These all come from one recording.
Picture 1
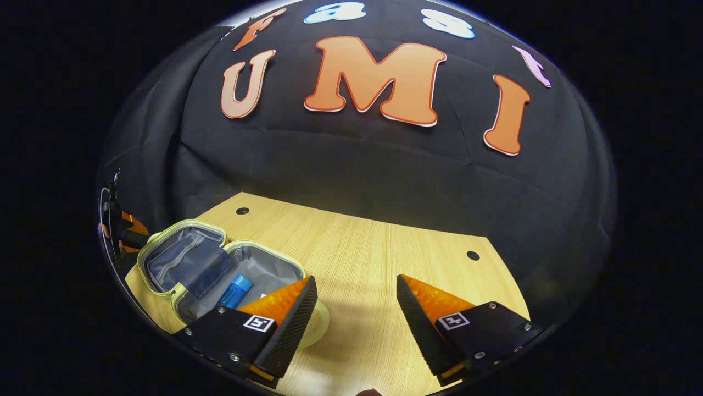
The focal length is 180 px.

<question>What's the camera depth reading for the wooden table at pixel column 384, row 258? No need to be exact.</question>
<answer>18 in or so.</answer>
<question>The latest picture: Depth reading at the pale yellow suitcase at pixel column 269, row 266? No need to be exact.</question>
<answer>Approximately 13 in.</answer>
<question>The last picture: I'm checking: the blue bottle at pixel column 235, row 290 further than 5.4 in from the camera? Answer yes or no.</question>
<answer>Yes</answer>
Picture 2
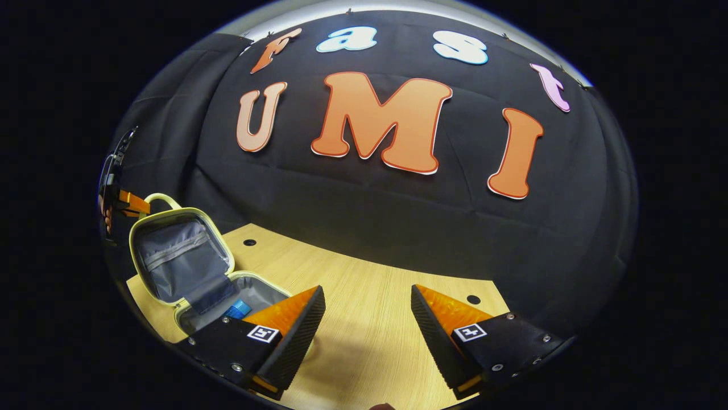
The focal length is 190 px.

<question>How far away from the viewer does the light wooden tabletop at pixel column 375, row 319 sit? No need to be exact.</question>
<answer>Looks like 15 in.</answer>
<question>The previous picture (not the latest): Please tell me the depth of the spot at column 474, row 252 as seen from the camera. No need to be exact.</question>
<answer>Maybe 19 in.</answer>
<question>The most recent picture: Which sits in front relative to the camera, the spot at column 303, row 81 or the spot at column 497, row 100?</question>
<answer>The spot at column 497, row 100, by the look of it.</answer>
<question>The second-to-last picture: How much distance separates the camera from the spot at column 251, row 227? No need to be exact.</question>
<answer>The depth is 19 in.</answer>
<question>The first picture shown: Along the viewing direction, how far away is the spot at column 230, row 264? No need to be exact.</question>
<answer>Somewhere near 12 in.</answer>
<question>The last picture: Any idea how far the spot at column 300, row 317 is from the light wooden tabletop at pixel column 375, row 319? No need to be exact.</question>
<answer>My estimate is 15 in.</answer>
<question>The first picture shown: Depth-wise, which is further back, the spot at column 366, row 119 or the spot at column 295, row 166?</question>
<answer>It would be the spot at column 295, row 166.</answer>
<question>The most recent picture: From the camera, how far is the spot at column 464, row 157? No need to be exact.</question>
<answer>The camera is 16 in from the spot at column 464, row 157.</answer>
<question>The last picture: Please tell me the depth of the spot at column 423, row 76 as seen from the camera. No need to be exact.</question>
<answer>Estimated at 14 in.</answer>
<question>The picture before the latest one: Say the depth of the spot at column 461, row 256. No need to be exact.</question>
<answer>Its depth is about 19 in.</answer>
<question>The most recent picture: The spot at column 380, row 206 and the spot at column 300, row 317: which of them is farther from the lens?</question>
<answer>The spot at column 380, row 206 sits farther back.</answer>
